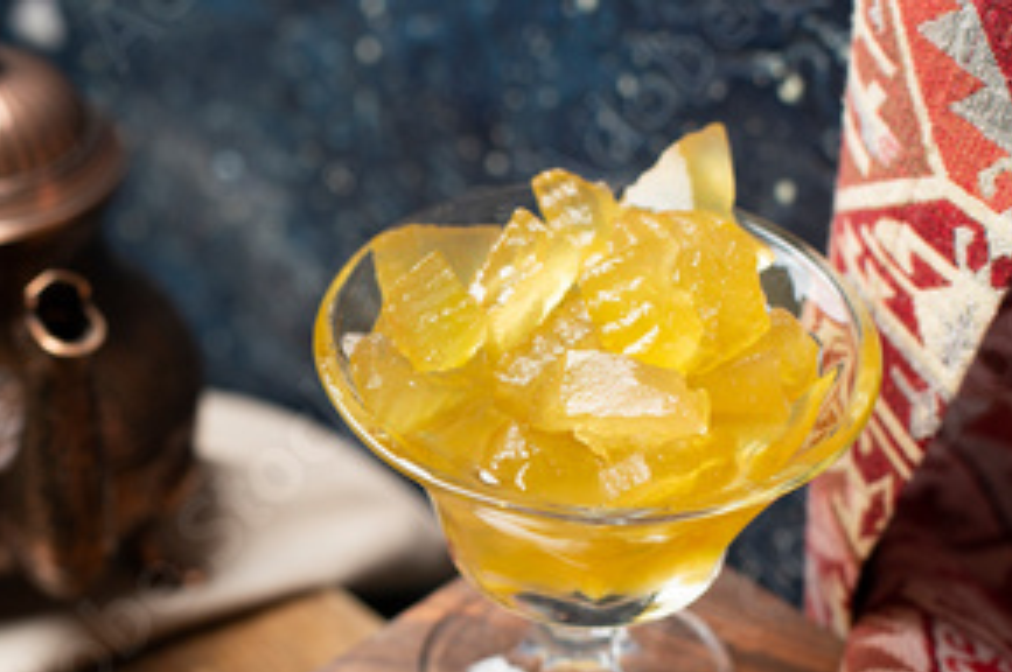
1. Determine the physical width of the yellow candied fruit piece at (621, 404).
Approx. 2.0 centimetres
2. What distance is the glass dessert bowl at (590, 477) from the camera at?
Approx. 59.5 centimetres
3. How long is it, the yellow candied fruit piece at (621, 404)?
Approx. 3.3 centimetres
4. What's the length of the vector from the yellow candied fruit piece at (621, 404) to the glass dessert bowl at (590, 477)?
Approx. 1.9 centimetres
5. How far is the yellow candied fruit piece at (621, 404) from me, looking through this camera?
Approx. 58.4 centimetres
